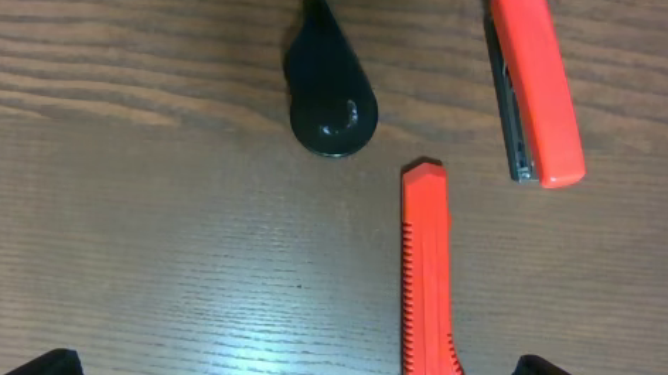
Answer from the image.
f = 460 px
Q: Roughly how far is the point at (354, 163) from the point at (180, 135) in the actual scene?
(A) 10.0 cm (B) 5.8 cm (C) 17.3 cm
A: A
Q: What's the range from the camera to the point at (183, 89)?
(A) 13.1 cm (B) 25.7 cm
A: B
Q: What's the depth to the point at (477, 106)?
(A) 26.8 cm (B) 46.9 cm
A: A
Q: Find the distance between the point at (354, 163) and the camera.
(A) 26.4 cm (B) 6.1 cm (C) 12.7 cm (D) 55.1 cm
A: A
Q: Camera distance of the point at (167, 246)?
(A) 25.8 cm (B) 71.1 cm (C) 42.8 cm (D) 15.5 cm
A: A
Q: what is distance of the point at (180, 135) to the camera
(A) 95.8 cm (B) 184.9 cm (C) 49.7 cm (D) 25.7 cm
A: D
Q: Camera distance of the point at (95, 27)?
(A) 25.4 cm (B) 51.8 cm (C) 12.4 cm (D) 105.6 cm
A: A
Q: Let me know whether the point at (462, 372) is farther from the camera than 70 cm.
(A) No (B) Yes
A: A
